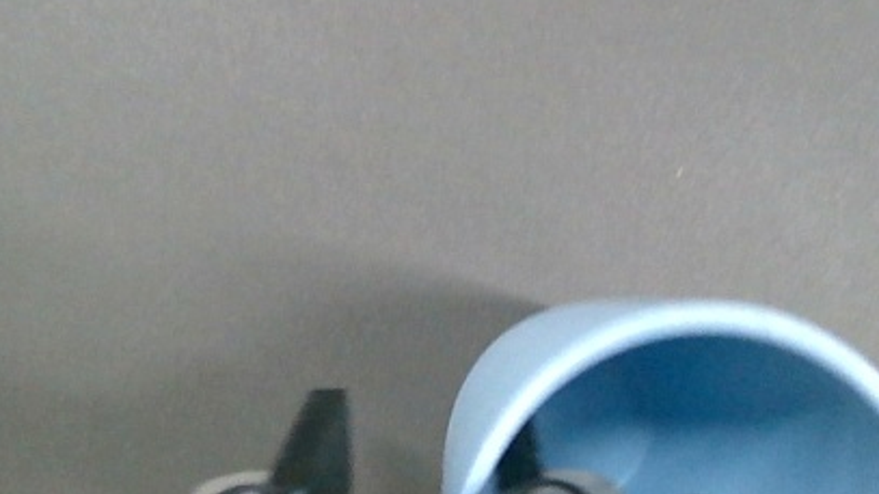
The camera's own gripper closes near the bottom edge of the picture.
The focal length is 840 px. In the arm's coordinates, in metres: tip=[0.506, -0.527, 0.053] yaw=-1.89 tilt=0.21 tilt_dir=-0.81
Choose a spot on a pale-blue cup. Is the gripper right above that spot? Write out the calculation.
Pale-blue cup: pixel (741, 406)
Going straight down, the gripper lands at: (420, 474)
Error right in the picture: about 0.075 m
Error up in the picture: about 0.006 m
Picture right, in the arm's axes = (cos(yaw), sin(yaw)) = (cos(-1.89), sin(-1.89)) = (-0.314, -0.949)
Picture up, in the arm's axes = (-sin(yaw), cos(yaw)) = (0.949, -0.314)
Move = error right * picture right + error up * picture up = 0.075 * (-0.314, -0.949) + 0.006 * (0.949, -0.314) = (-0.018, -0.073) m
New position = tip + move = (0.506, -0.527) + (-0.018, -0.073) = (0.488, -0.600) m
Length of the move = sqrt((-0.018)^2 + (-0.073)^2) = 0.075 m
Lined up (within 0.02 m)? 0.075 >= 0.02, so no
